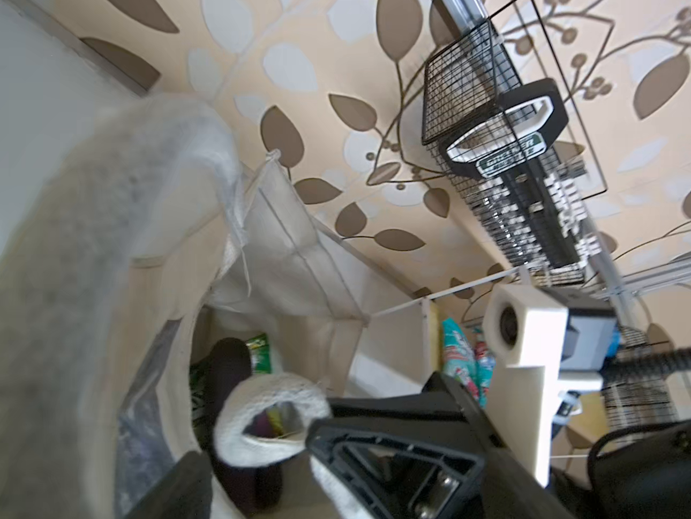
fingertips to the purple eggplant at (232,360) under 500 mm? True or false?
true
